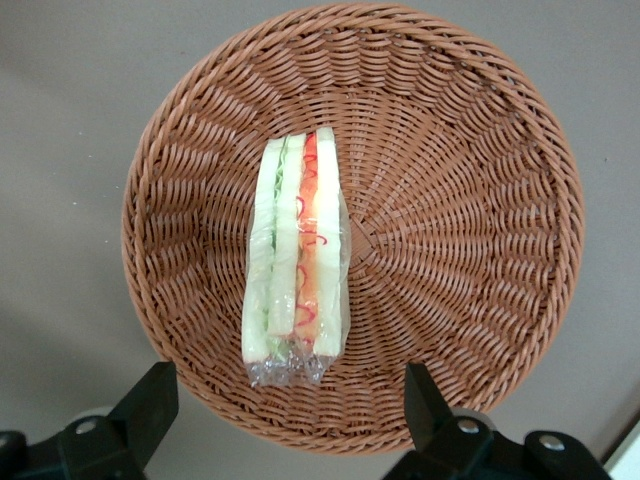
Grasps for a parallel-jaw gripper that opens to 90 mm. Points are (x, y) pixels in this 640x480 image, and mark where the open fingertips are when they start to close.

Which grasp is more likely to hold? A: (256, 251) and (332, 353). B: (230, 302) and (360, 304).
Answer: B

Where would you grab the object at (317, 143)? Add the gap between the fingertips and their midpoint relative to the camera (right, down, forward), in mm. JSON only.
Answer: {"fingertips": [[226, 282], [367, 273]], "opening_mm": 75, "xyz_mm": [-14, 17, 205]}

